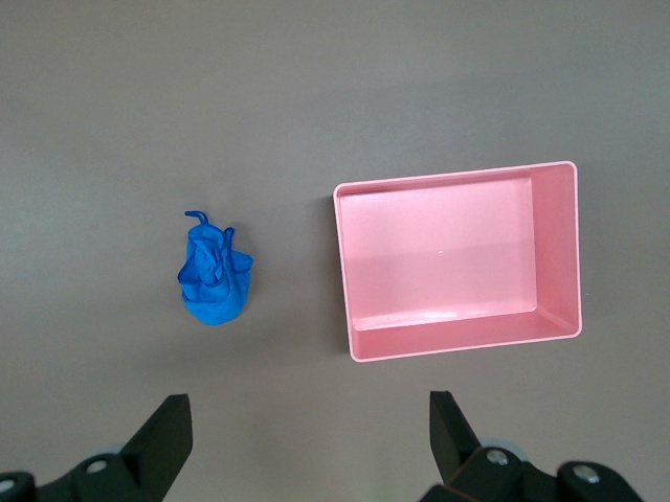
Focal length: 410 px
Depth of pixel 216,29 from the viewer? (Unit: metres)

Pixel 216,29 sits about 0.581 metres away.

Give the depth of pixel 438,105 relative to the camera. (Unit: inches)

23.8 inches or so.

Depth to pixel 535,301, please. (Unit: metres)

Roughly 0.646 metres.

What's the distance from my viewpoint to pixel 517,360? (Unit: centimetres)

Roughly 66.1 centimetres.

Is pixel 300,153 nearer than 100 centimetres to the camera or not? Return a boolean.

True

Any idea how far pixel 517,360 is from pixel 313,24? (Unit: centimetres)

Roughly 61.1 centimetres.

